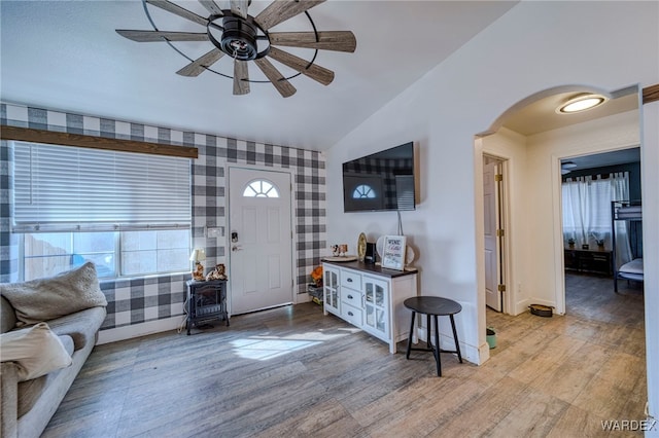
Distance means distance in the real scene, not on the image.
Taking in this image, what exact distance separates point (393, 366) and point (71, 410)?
2369 millimetres

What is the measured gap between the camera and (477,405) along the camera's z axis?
1.70 meters

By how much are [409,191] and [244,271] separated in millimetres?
2440

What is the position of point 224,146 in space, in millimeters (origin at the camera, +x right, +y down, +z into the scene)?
(-1407, -977, 3385)

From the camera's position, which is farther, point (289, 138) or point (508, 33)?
point (289, 138)

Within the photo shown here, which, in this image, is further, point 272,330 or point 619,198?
point 619,198

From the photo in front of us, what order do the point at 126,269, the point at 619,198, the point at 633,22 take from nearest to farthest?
the point at 633,22
the point at 126,269
the point at 619,198

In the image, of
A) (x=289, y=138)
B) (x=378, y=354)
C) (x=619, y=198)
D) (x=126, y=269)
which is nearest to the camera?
(x=378, y=354)

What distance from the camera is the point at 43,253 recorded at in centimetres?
249

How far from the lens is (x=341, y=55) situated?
2.13 meters

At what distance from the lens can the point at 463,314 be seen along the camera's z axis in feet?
7.48

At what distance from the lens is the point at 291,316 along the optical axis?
3.40 meters

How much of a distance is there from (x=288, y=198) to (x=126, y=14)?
2573mm

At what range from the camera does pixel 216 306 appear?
3.03 meters

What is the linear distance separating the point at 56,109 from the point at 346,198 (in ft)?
10.6

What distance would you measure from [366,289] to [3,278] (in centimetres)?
340

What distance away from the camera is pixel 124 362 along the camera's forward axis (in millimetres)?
2318

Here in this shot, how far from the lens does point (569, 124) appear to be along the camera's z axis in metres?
3.11

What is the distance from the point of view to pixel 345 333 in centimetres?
282

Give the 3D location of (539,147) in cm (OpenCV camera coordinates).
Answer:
(285, -97, 342)

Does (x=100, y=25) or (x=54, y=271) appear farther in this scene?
(x=54, y=271)

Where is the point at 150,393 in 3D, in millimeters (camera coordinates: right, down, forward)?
(-1342, 1311, 1890)

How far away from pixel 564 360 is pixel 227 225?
3.81 m
